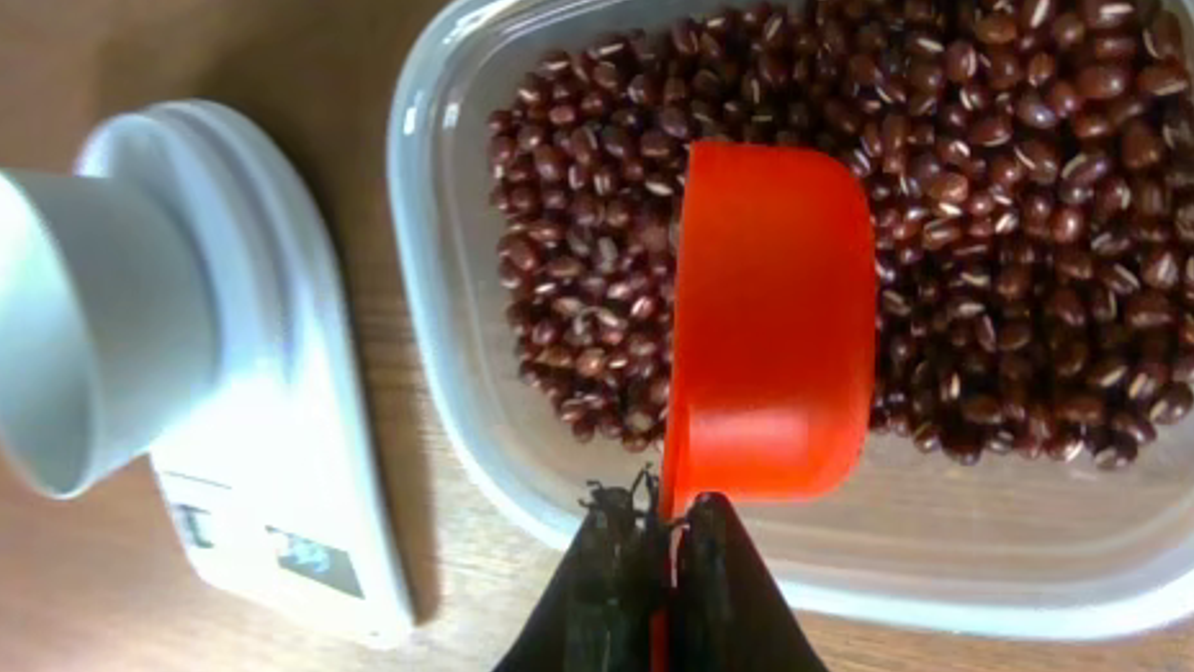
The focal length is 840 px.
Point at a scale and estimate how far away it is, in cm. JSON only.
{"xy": [263, 464], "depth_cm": 33.5}
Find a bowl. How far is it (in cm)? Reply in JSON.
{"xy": [1020, 549], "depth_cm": 12.8}
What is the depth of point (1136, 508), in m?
0.124
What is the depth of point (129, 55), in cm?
38.7
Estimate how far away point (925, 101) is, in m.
0.150
